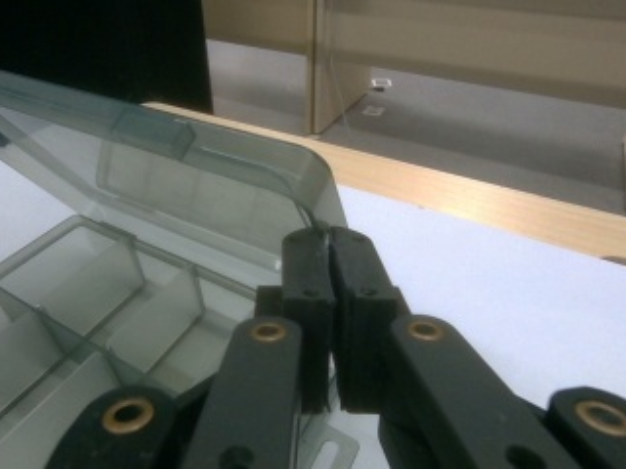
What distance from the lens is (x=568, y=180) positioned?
5.378ft

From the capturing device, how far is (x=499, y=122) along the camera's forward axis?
2.009m

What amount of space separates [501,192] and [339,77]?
1.588 m

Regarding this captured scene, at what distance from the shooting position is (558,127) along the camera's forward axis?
198.4 centimetres

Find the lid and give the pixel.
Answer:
[167, 176]

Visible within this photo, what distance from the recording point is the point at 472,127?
1.957 meters

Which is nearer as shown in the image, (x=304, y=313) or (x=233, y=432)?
(x=233, y=432)

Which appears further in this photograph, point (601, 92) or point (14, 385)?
point (601, 92)

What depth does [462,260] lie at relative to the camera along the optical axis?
300mm

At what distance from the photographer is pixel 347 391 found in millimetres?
80

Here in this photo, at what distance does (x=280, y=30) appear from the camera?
1.636 meters

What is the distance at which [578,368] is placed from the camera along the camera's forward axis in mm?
238

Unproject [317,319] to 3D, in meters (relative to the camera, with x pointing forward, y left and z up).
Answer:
(0.075, -0.001, -0.015)

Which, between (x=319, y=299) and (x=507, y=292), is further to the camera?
(x=507, y=292)

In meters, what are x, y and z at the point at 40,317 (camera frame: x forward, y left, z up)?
(0.203, 0.136, -0.042)

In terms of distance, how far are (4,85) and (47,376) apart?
0.498 ft

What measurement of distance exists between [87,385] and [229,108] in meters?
2.038

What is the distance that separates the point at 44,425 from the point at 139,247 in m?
0.106
